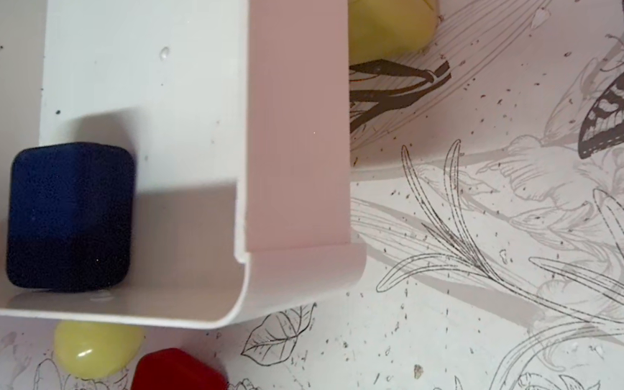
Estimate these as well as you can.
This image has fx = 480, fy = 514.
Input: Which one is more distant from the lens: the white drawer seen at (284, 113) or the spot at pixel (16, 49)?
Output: My answer is the spot at pixel (16, 49).
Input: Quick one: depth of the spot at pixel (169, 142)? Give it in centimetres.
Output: Around 23.9 cm.
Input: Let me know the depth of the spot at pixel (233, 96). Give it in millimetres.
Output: Roughly 218 mm from the viewpoint.
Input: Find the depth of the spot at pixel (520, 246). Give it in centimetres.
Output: The camera is 21.3 cm from the spot at pixel (520, 246).
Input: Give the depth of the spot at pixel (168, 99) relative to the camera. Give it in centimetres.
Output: Its depth is about 24.1 cm.
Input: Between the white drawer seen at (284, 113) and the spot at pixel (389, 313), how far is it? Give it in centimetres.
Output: About 13.8 cm.
